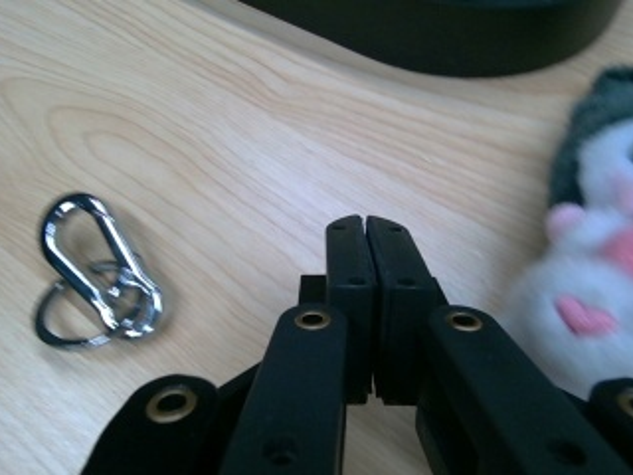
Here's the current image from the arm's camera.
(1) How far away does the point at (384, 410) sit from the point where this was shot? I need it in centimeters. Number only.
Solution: 10.8
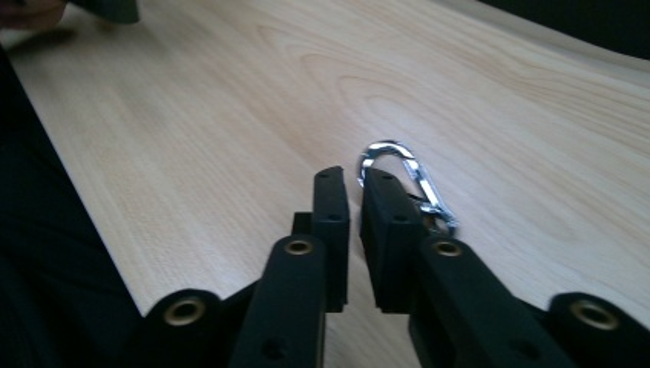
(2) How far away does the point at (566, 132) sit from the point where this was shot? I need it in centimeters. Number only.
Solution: 13.7
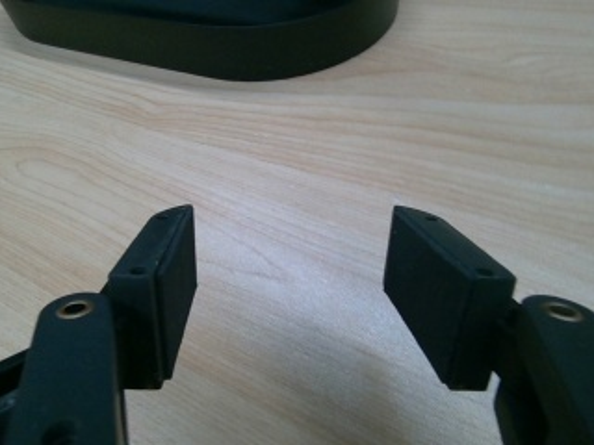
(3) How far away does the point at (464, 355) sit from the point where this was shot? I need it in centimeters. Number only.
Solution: 7.6
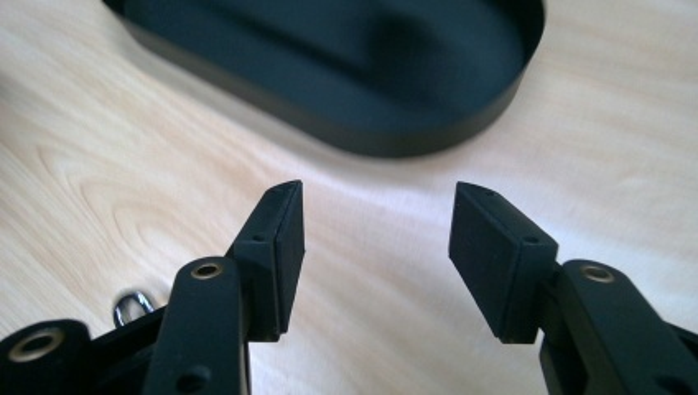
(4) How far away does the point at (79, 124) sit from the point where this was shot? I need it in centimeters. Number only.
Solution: 22.7
